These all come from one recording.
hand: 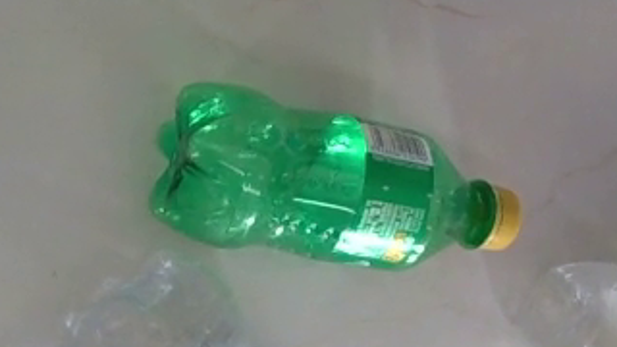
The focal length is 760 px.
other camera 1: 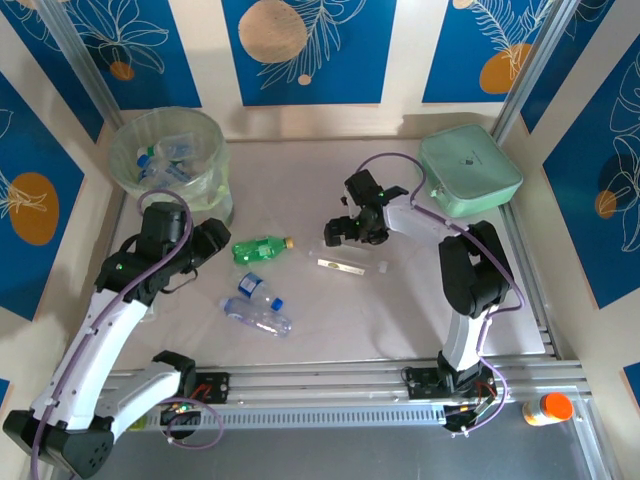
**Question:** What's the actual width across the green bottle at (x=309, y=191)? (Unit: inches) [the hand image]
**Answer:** Roughly 2.2 inches.

